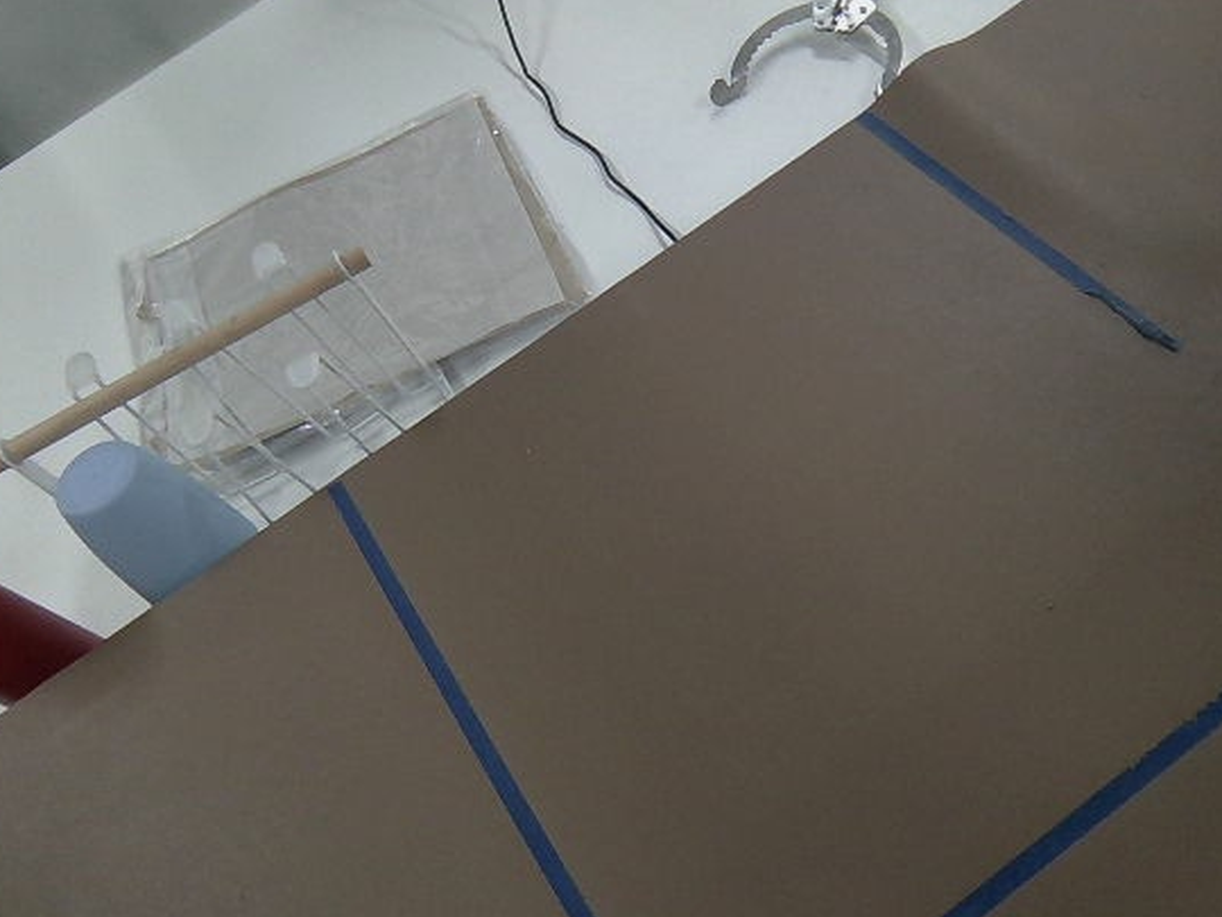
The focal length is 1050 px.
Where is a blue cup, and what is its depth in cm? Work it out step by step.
Position in the image: (136, 521)
Edges: (85, 451), (204, 570)
Apparent span = sqrt((204 - 85)^2 + (570 - 451)^2) = 168 px
Actual span ≈ 9.4 cm
Depth = focal length * actual span / apparent span = 1050 * 9.4 / 168 = 58.8 cm
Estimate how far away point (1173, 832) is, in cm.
44.0
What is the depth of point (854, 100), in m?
0.822
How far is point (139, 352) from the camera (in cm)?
86.3
